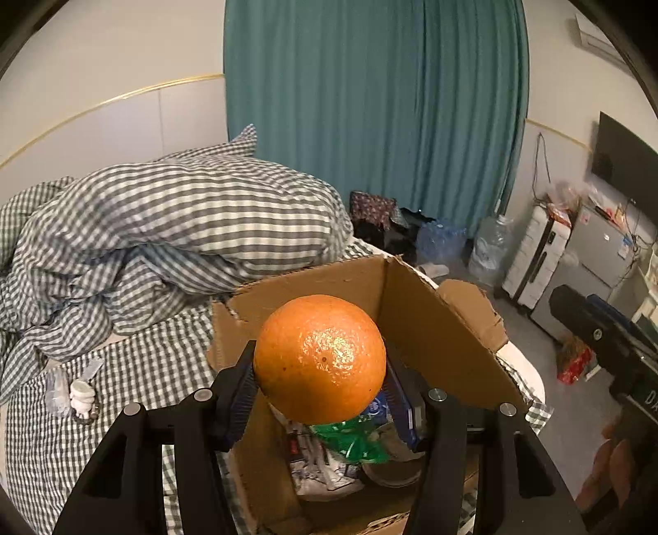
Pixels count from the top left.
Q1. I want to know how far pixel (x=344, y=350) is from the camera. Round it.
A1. 9 cm

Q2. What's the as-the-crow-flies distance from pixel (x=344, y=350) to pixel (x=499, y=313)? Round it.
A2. 163 cm

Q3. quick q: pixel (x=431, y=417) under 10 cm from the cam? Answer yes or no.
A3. yes

